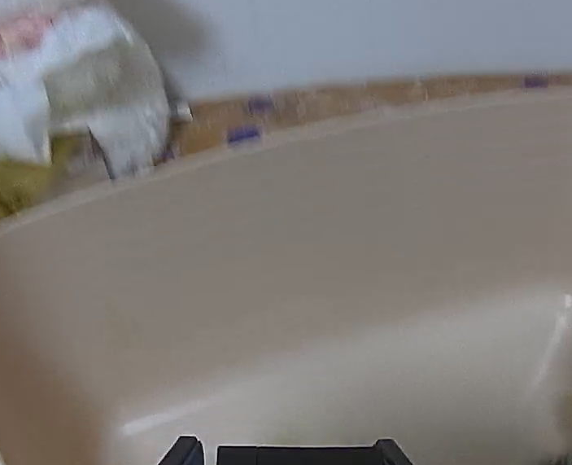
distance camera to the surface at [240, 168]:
22.2 cm.
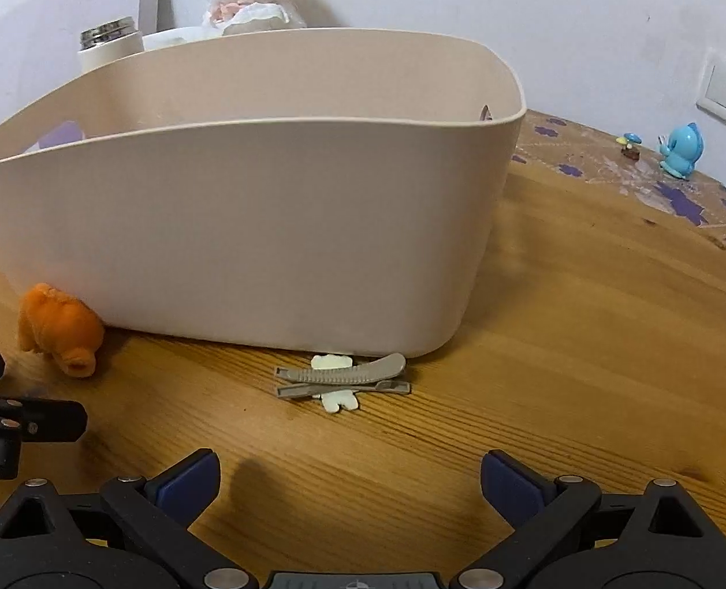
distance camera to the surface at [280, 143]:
11.6 cm.
